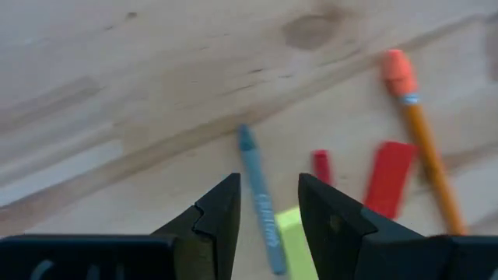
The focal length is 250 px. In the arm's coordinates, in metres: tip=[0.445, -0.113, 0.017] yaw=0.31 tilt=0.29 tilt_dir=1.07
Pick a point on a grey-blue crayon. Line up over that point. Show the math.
Grey-blue crayon: pixel (261, 197)
Going straight down, the gripper lands at: (260, 171)
Offset right in the image ≈ 0.000 m
Offset up in the image ≈ -0.016 m
Image right, in the arm's axes = (cos(yaw), sin(yaw)) = (cos(0.31), sin(0.31)) = (0.952, 0.305)
Image up, in the arm's axes = (-sin(yaw), cos(yaw)) = (-0.305, 0.952)
Move = offset right · image right + offset up · image up = 0.000 · (0.952, 0.305) + (-0.016) · (-0.305, 0.952) = (0.005, -0.015) m
New position = tip + move = (0.445, -0.113) + (0.005, -0.015) = (0.450, -0.128) m
Distance to move = √(0.005² + (-0.015)²) = 0.016 m
Already lined up (within 0.02 m)? 0.016 < 0.02, so yes
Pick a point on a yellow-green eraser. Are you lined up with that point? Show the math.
Yellow-green eraser: pixel (293, 241)
Going straight down, the gripper lands at: (260, 171)
Offset right in the image ≈ 0.020 m
Offset up in the image ≈ -0.043 m
Image right, in the arm's axes = (cos(yaw), sin(yaw)) = (cos(0.31), sin(0.31)) = (0.952, 0.305)
Image up, in the arm's axes = (-sin(yaw), cos(yaw)) = (-0.305, 0.952)
Move = offset right · image right + offset up · image up = 0.020 · (0.952, 0.305) + (-0.043) · (-0.305, 0.952) = (0.032, -0.035) m
New position = tip + move = (0.445, -0.113) + (0.032, -0.035) = (0.477, -0.148) m
Distance to move = √(0.032² + (-0.035)²) = 0.047 m
Lined up (within 0.02 m)? 0.047 ≥ 0.02, so no
